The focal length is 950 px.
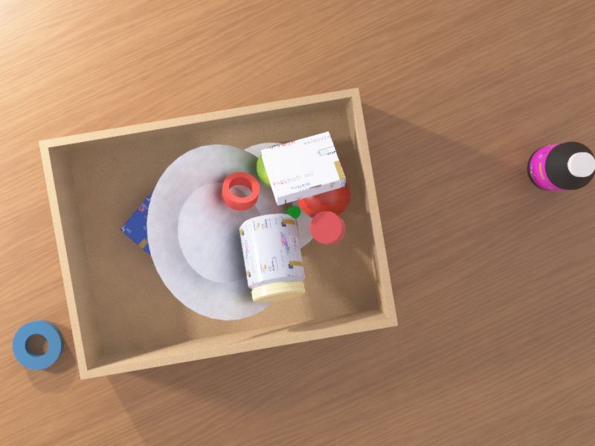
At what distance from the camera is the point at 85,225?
4.235 feet

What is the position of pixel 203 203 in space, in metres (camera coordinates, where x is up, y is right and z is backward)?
(0.025, -0.120, -1.216)

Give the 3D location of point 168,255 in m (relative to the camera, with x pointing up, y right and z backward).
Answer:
(-0.040, -0.159, -1.169)

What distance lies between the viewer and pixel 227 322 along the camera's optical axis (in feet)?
4.258

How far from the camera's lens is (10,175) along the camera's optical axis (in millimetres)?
1290

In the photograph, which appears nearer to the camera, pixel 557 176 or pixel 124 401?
pixel 557 176

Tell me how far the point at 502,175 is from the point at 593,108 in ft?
0.509

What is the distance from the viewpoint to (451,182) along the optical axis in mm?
1302

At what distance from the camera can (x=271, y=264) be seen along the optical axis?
3.867 feet

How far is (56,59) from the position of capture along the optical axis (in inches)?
50.68

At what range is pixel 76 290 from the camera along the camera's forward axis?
1.197 m

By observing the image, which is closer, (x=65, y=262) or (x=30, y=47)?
(x=65, y=262)

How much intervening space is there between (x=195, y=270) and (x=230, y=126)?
21.7 centimetres

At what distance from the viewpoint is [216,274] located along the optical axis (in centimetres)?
121.4

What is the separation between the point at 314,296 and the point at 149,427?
28.8 cm

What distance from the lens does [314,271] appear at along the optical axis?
1298mm

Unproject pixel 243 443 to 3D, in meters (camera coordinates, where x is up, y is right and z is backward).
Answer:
(-0.303, -0.074, -1.306)

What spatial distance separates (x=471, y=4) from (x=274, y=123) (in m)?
0.314

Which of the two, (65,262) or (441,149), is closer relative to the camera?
(65,262)

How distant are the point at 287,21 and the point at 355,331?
17.05 inches

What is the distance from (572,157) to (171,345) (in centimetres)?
57.5
